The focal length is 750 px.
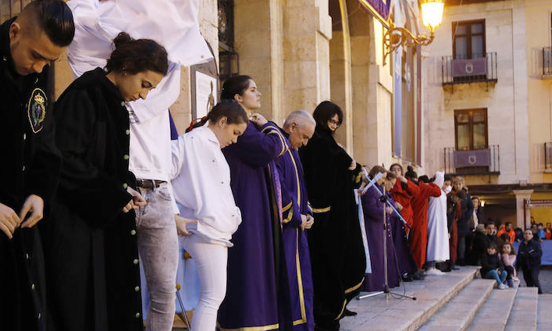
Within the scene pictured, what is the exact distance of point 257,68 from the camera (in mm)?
12111

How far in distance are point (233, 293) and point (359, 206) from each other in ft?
16.3

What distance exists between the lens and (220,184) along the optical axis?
469 cm

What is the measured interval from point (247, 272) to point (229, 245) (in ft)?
1.72

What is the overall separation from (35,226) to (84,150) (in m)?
0.50

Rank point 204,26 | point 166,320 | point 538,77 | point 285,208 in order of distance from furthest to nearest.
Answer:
point 538,77 > point 204,26 > point 285,208 > point 166,320

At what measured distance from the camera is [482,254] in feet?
53.1

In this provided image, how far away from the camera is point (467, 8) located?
3561 centimetres

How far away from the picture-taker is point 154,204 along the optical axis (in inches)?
147

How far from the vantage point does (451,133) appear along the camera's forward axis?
115 feet

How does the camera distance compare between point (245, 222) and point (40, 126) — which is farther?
point (245, 222)

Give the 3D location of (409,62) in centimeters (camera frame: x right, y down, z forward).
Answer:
(406, -315, 2292)

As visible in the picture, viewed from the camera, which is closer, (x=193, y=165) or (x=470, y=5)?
(x=193, y=165)

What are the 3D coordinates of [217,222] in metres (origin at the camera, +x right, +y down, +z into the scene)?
(-0.35, 0.34, 4.52)

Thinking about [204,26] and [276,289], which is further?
[204,26]

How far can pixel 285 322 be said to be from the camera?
5378mm

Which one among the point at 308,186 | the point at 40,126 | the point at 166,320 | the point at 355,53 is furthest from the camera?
the point at 355,53

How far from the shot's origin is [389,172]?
10.9 metres

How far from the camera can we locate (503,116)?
34480 millimetres

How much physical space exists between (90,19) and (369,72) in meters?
13.9

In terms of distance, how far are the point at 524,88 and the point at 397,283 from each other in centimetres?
2616

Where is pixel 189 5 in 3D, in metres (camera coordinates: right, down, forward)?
(-0.47, -0.86, 4.00)

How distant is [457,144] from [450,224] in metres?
20.2
